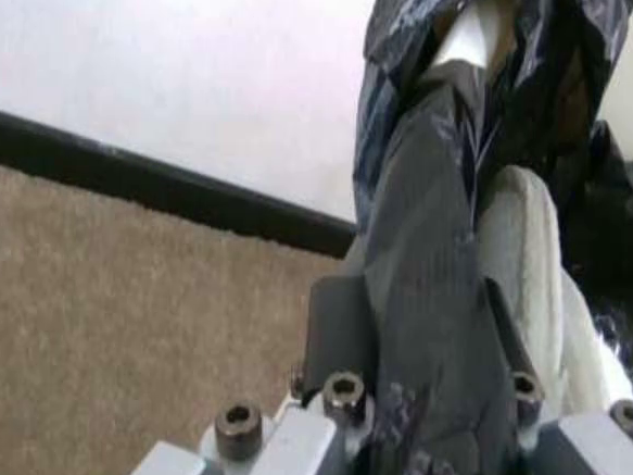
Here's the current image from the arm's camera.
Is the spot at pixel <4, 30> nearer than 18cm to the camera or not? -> no
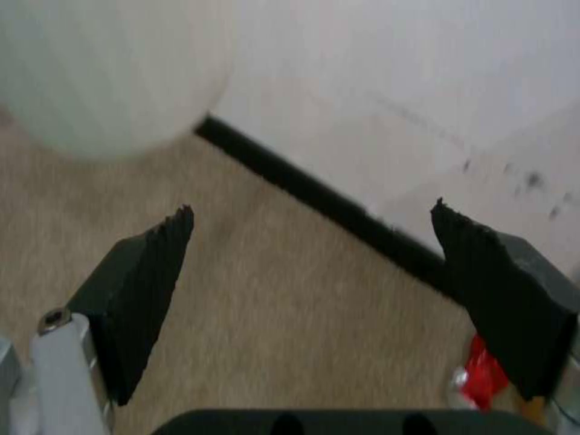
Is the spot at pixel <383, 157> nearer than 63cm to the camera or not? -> yes
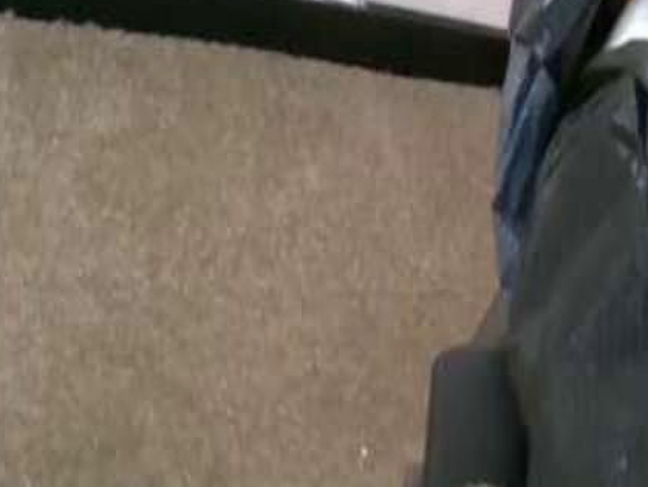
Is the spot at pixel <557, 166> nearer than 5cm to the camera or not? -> no
